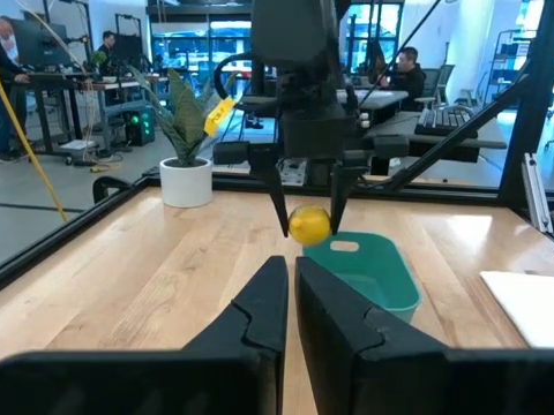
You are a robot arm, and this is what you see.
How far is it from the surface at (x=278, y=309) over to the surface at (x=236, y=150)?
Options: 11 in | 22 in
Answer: 11 in
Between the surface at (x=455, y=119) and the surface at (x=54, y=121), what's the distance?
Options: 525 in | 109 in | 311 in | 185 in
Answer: 185 in
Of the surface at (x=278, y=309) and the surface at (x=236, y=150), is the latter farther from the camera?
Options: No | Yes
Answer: Yes
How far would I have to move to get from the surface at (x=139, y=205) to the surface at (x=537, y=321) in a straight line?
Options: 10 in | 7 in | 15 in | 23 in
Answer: 23 in
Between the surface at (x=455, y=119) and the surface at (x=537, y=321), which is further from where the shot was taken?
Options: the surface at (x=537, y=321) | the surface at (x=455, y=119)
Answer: the surface at (x=455, y=119)
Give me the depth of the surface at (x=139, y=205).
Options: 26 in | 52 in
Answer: 26 in
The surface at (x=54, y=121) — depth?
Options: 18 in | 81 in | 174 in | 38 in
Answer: 174 in
